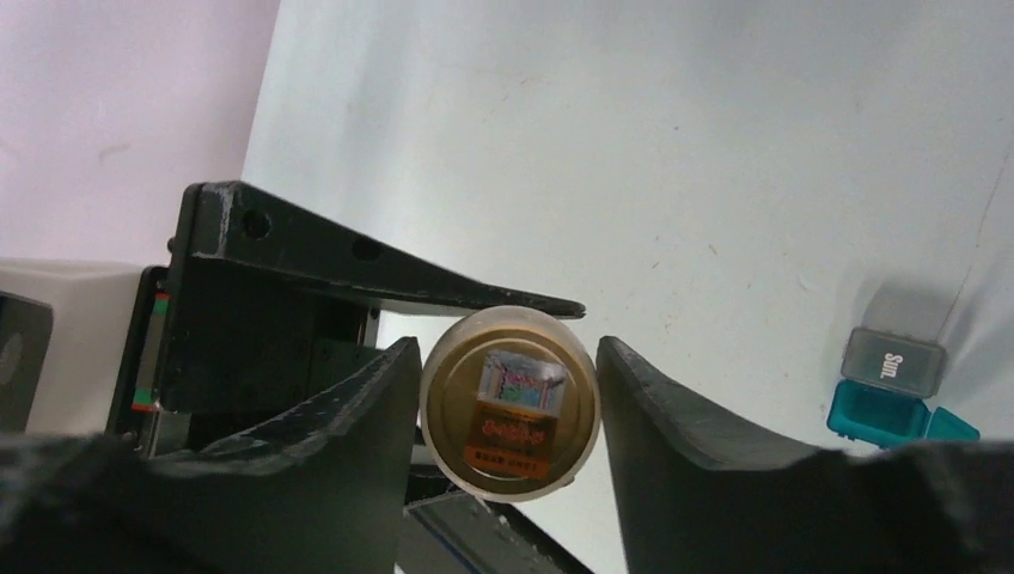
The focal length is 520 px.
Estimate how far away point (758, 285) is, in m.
0.30
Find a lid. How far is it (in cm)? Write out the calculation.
Location: (508, 401)
Edges: (510, 306), (510, 501)
Apparent span = 501 - 306 = 195 px
Actual span ≈ 4.4 cm
Depth = focal length × actual span / apparent span = 520 × 4.4 / 195 = 11.7 cm
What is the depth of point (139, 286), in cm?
13.5
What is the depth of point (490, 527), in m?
0.42
